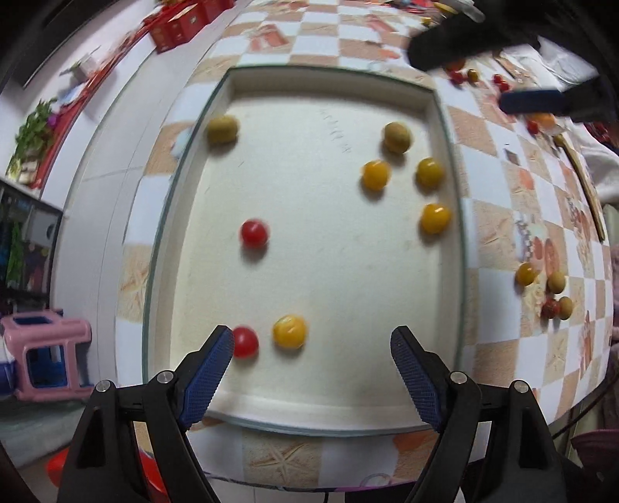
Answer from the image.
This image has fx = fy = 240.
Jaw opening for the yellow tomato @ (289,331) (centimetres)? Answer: Looks like 2.2 centimetres.
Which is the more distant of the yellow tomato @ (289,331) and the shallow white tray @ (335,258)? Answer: It's the shallow white tray.
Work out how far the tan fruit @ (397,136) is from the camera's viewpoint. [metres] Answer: The depth is 0.163 metres.
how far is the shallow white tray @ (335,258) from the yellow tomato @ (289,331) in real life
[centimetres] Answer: It comes to 6.0 centimetres.
